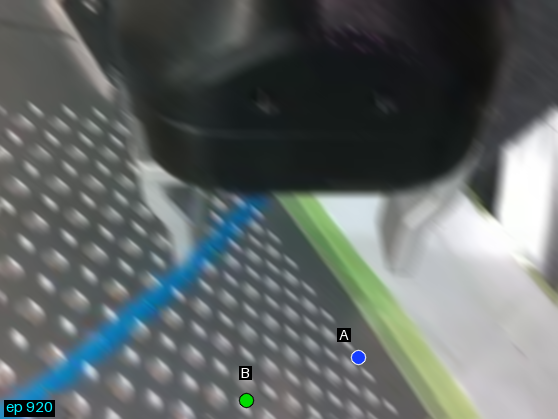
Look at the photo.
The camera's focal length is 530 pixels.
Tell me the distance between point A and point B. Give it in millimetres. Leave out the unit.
100
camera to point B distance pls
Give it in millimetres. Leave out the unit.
240
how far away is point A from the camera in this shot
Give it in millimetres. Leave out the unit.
318
